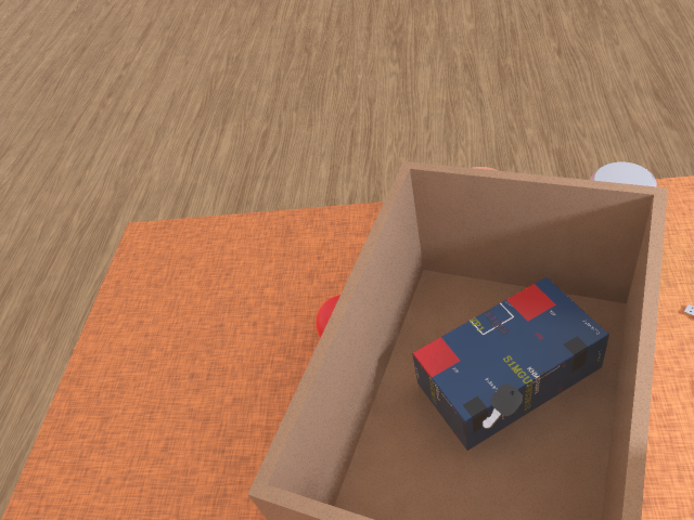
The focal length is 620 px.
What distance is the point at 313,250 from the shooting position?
0.847m

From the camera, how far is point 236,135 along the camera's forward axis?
249.7 centimetres

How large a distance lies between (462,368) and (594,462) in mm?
150

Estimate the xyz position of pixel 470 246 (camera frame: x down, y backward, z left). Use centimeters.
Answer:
(-1.6, -72.2, -14.3)

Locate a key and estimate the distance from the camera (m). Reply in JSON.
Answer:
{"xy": [504, 404], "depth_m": 0.571}

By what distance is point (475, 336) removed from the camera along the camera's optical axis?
2.079 feet

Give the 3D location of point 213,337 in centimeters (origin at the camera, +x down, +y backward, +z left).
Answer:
(9.7, -77.8, 16.8)

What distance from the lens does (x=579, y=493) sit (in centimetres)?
57.4

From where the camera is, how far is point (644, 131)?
2.085 meters

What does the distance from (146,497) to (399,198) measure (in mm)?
410

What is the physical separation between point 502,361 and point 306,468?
0.720 ft

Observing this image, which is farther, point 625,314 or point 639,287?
point 625,314

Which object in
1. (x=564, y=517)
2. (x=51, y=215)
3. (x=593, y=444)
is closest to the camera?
(x=564, y=517)

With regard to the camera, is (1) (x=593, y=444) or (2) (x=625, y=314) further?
(2) (x=625, y=314)

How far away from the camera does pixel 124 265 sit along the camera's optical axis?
0.895 m

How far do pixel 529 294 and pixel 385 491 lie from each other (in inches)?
9.87

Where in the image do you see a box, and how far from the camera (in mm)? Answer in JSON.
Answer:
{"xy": [510, 352], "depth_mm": 614}

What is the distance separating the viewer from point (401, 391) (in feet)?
2.221

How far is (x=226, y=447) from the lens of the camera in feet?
2.208
